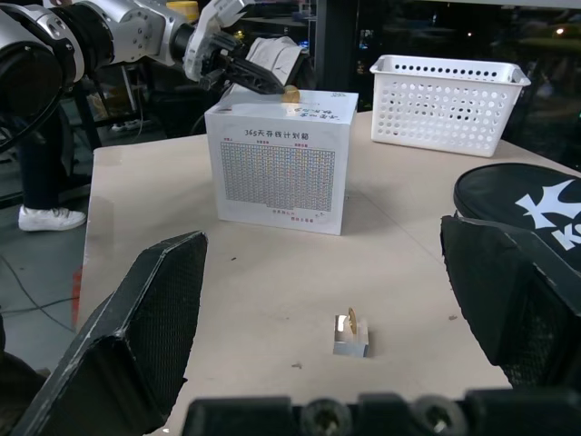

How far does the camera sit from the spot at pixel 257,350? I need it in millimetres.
309 millimeters
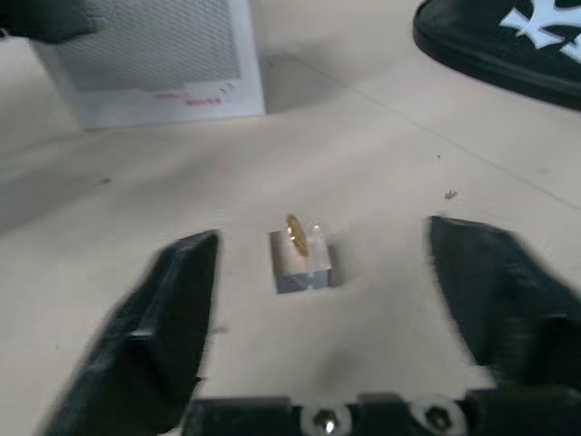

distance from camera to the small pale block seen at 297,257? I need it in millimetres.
180 millimeters
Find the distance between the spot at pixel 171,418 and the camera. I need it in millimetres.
69 millimeters
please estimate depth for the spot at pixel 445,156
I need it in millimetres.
247 millimeters
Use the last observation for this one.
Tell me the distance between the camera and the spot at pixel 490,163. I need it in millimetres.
241 millimeters
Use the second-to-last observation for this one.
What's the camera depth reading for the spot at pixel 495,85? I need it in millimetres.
546 millimeters
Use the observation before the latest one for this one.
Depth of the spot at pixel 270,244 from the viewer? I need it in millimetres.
440 millimeters
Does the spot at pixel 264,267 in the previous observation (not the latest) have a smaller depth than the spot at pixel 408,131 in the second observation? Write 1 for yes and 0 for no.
0
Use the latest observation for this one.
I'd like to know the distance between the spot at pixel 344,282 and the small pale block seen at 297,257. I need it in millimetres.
27 millimeters
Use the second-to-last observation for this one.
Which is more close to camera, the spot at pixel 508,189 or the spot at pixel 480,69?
the spot at pixel 508,189
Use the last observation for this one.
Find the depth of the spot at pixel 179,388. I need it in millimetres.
69 millimeters
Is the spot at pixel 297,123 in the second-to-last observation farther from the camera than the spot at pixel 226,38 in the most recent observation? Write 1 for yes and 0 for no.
1
